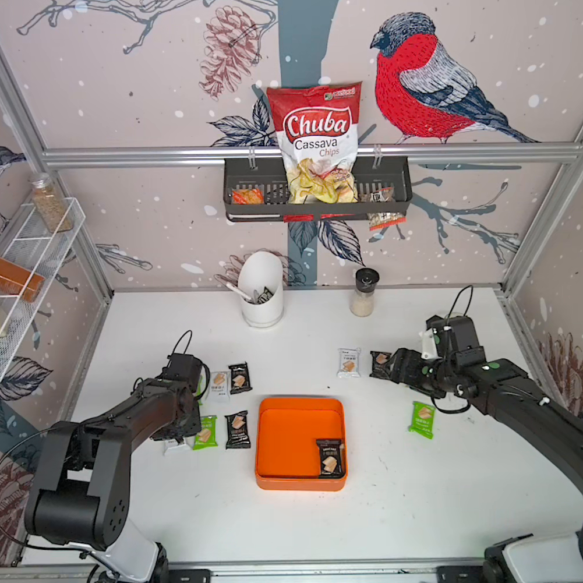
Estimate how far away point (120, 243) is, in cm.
115.8
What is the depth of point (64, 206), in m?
0.881
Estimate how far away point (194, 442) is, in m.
0.921
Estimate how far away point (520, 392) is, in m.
0.573
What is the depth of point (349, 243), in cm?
118.5
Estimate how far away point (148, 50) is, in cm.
81.0
